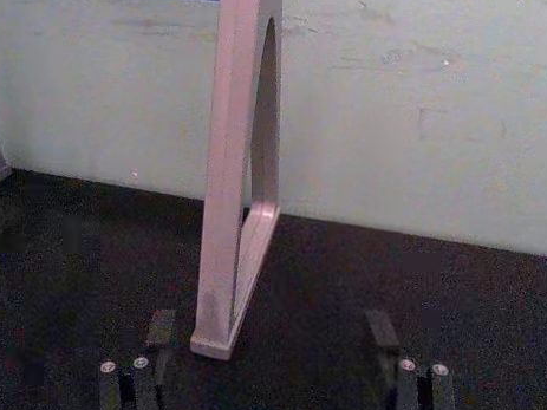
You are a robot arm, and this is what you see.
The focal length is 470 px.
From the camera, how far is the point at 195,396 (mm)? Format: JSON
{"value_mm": 272}
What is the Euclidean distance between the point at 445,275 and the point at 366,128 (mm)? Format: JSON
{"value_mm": 132}
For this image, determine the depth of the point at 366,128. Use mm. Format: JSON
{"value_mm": 383}
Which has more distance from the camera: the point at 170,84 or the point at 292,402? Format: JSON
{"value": "point at 170,84"}
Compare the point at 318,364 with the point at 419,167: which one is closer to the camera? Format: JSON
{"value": "point at 318,364"}
